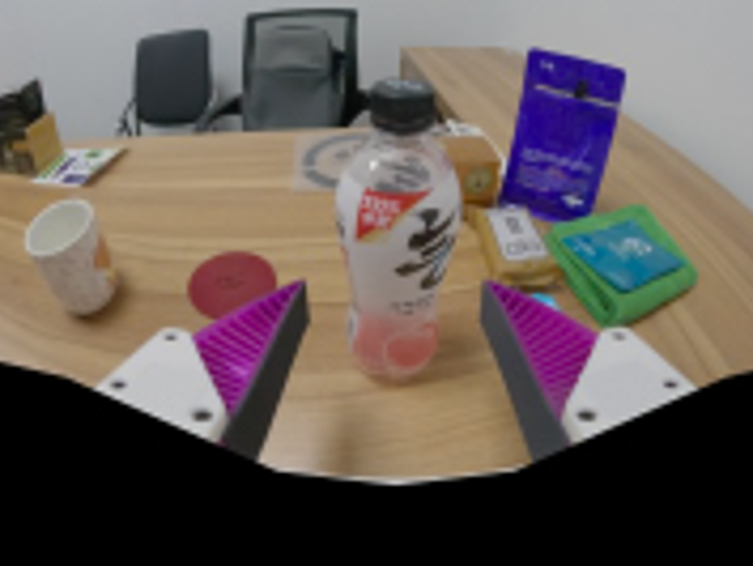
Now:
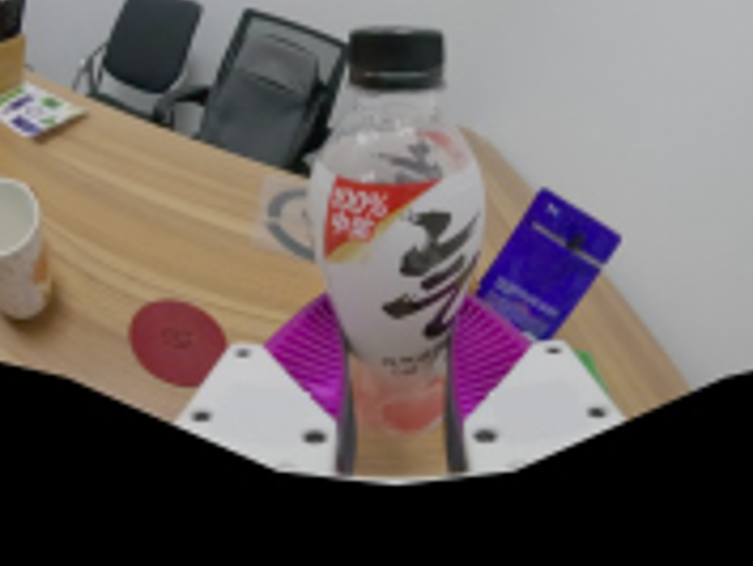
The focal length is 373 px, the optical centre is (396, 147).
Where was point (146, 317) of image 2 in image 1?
[202, 273]
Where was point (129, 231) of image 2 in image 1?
[181, 216]
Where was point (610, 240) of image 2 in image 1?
[616, 77]
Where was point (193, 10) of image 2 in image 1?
[201, 36]
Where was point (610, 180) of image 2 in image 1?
[635, 45]
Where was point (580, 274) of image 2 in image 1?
[600, 121]
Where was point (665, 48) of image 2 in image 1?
out of view
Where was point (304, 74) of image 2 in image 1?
[319, 49]
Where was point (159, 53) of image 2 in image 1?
[184, 85]
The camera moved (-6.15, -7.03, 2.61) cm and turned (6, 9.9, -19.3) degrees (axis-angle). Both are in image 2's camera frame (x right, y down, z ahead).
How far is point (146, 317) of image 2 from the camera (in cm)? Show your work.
In image 1: (202, 273)
Lens distortion: too large to triangulate
Depth by eye ≈ 23.8 cm
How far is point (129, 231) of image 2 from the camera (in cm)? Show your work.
In image 1: (181, 216)
Lens distortion: too large to triangulate
Depth by eye ≈ 31.2 cm
